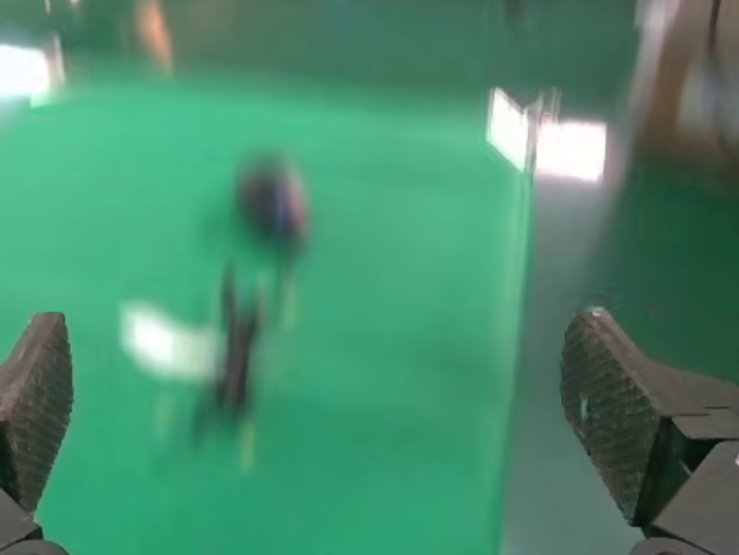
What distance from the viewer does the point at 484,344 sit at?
61.5cm

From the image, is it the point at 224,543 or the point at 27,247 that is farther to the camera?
the point at 27,247

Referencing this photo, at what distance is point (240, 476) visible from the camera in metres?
0.51

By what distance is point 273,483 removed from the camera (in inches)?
20.10

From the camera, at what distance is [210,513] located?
48.9cm

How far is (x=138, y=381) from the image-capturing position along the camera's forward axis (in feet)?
1.84

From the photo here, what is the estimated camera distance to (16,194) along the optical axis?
0.71 meters

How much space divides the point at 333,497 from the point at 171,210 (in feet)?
1.10

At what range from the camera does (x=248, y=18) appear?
2.88m

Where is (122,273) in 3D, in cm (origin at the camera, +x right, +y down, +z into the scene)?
(-21.6, -0.3, 64.5)

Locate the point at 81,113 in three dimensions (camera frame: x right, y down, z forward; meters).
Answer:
(-0.321, -0.183, 0.821)

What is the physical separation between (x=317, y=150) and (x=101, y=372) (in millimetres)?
337

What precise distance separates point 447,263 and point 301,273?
0.416ft

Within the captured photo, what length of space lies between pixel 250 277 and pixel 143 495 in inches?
8.64

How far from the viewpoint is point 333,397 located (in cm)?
56.6

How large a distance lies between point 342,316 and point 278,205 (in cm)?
12.6

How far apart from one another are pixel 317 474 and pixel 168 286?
0.22 m

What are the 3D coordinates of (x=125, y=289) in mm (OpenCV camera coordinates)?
(-208, 10, 631)

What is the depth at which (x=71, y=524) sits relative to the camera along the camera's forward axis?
473mm
